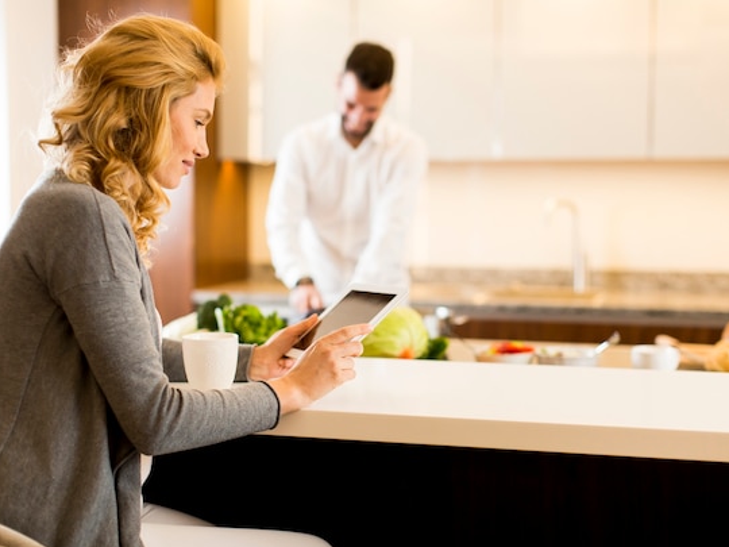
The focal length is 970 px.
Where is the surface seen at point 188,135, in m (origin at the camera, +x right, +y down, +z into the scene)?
(-0.26, -0.20, 1.42)

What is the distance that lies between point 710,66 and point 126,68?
309 centimetres

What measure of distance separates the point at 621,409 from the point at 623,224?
305 cm

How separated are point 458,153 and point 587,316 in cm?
90

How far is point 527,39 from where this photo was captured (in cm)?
400

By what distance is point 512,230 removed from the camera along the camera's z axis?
14.7 feet

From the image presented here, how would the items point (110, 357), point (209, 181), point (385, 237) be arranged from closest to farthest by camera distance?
1. point (110, 357)
2. point (385, 237)
3. point (209, 181)

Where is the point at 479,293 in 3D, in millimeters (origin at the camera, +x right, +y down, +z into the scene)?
(517, 91, 4329)

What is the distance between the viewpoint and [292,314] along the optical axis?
11.5ft

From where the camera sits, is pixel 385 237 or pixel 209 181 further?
pixel 209 181

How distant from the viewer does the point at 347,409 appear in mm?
1429

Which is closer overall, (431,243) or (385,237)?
(385,237)

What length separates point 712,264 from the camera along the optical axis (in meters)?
4.26

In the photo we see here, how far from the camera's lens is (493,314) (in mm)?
3789

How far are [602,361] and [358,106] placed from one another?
4.73 ft

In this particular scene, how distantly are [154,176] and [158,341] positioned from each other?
24 cm

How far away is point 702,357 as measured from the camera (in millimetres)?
2263

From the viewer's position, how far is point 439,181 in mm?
4549

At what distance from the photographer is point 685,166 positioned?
4.25m

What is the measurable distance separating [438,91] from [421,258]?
856mm

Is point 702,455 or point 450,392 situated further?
point 450,392

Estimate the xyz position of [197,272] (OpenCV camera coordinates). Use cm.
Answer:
(-71, -1, 413)

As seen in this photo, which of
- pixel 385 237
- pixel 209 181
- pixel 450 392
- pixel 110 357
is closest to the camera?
pixel 110 357
